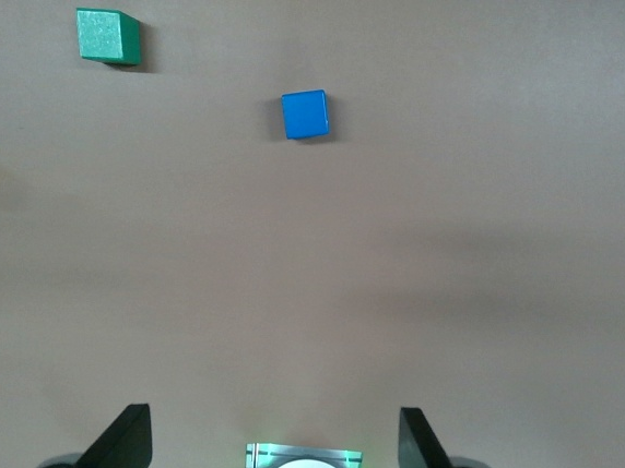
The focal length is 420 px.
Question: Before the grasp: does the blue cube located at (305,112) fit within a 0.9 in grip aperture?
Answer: nope

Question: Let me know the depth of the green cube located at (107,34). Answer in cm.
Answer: 46 cm

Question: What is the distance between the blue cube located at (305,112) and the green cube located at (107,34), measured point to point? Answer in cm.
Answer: 23 cm

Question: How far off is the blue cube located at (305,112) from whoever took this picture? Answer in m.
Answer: 0.48 m

